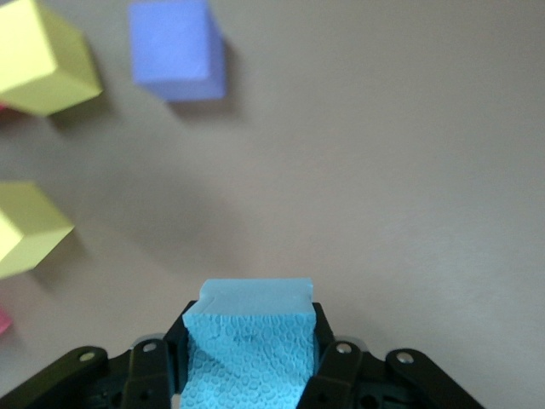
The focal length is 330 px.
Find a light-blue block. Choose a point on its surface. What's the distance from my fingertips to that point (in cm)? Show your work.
Where the fingertips would meet: pixel (254, 332), depth ≈ 16.4 cm
Light-blue block: pixel (248, 342), depth ≈ 13.0 cm
Ahead = object depth - fingertip depth = 13.0 - 16.4 = -3.4 cm
Right of the fingertips ≈ 0.0 cm
Down from the fingertips ≈ -0.9 cm
Straight-line distance = √(ahead² + right² + down²) = √((-3.4)² + 0.0² + (-0.9)²) = 3.5 cm
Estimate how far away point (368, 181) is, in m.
0.305
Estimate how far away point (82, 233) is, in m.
0.324
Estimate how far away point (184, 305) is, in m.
0.324
